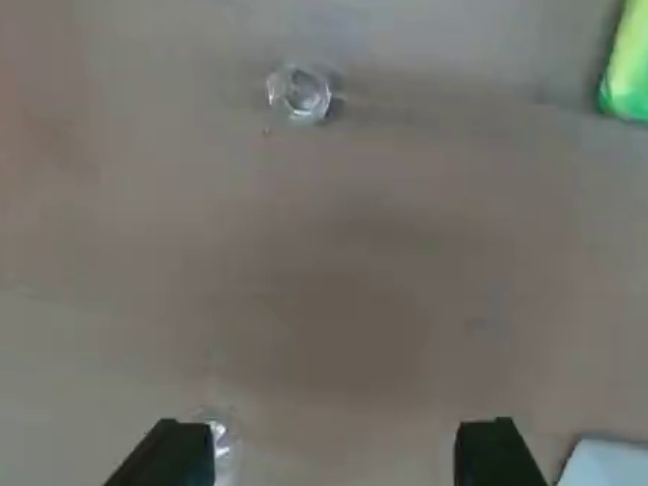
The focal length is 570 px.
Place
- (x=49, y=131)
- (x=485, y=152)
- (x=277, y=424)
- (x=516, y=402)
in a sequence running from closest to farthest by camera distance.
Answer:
(x=485, y=152) → (x=49, y=131) → (x=516, y=402) → (x=277, y=424)

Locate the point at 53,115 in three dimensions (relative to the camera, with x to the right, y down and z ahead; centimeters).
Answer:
(-20.1, -9.5, 44.5)

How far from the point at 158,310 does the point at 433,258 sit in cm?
23.7

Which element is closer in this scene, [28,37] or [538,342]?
[28,37]

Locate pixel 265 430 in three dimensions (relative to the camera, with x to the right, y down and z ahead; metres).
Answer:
(-0.053, 0.175, 0.533)

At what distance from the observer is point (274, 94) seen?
41.8 centimetres

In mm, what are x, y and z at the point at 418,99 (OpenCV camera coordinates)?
(69, -103, 406)

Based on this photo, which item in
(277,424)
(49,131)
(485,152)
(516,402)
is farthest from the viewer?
(277,424)

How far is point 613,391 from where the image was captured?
0.47 meters

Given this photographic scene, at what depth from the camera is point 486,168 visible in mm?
418

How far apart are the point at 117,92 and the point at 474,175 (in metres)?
0.27

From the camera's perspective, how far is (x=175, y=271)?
482 mm

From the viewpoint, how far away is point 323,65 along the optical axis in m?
0.41

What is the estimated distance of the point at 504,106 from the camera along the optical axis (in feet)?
1.31

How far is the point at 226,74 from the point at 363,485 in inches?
15.47

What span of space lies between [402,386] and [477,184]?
19.2cm

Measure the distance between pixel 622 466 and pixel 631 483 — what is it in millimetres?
20

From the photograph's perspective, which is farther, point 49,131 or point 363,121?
point 49,131

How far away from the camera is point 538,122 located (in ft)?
1.31

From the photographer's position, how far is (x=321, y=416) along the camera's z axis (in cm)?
52.0

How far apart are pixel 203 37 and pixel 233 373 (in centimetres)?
28.0

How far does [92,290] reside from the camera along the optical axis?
1.635 ft

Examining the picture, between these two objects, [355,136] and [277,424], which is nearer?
[355,136]
